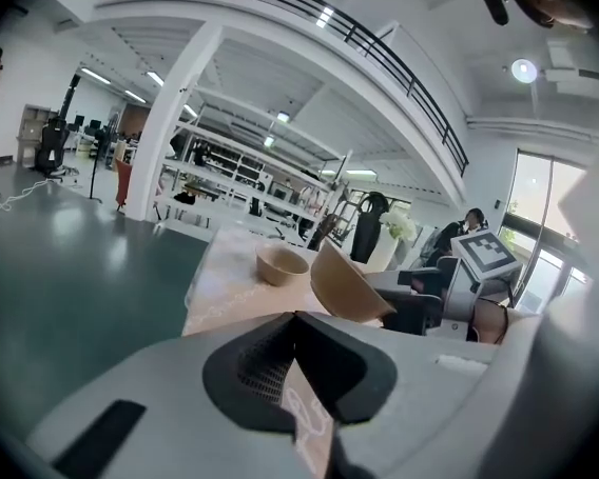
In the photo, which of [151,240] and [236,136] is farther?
[236,136]

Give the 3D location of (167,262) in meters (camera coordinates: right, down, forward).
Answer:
(-1.100, 0.206, 1.098)

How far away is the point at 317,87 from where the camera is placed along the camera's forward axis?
1.874m

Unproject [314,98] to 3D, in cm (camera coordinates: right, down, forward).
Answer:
(24.9, -214.1, 192.2)

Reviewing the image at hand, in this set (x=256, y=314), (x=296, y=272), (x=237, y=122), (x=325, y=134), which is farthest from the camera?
(x=237, y=122)

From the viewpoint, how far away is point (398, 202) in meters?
4.486

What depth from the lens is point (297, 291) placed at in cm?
32.3

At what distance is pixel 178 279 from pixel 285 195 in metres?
1.910

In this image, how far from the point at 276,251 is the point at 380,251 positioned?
0.406 m

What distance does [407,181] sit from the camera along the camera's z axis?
12.112 ft

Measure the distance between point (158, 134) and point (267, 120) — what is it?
1.167 meters

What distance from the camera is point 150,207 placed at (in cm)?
137.0

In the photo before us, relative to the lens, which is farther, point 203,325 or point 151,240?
point 151,240

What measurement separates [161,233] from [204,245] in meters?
0.495

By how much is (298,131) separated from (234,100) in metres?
0.752

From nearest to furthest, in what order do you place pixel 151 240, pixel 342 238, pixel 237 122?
pixel 151 240, pixel 237 122, pixel 342 238

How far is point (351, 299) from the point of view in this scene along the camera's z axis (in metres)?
0.142

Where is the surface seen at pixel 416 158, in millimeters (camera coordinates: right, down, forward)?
(1928, -1311, 2120)

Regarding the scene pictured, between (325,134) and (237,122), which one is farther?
(237,122)

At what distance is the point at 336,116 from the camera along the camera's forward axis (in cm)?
246.0

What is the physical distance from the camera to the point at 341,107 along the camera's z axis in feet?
7.086

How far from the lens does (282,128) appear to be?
164.9cm

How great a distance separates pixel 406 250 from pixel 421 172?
184.7 cm
